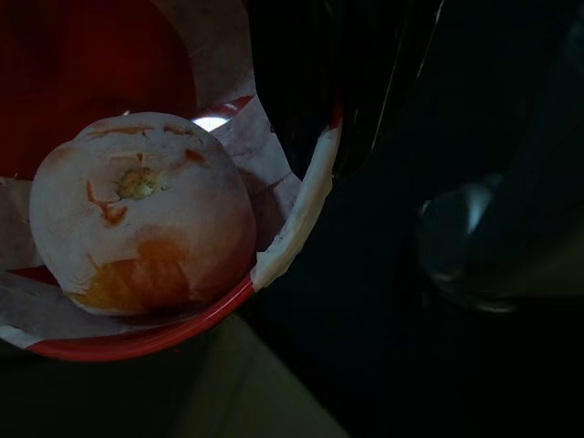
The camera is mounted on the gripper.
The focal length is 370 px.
How far back from the lens is the spot at pixel (97, 130)?
Answer:
108 mm.
Depth reading at the spot at pixel (119, 281)?
Answer:
97 mm.
please estimate depth for the spot at pixel (139, 266)
Answer:
96 mm.
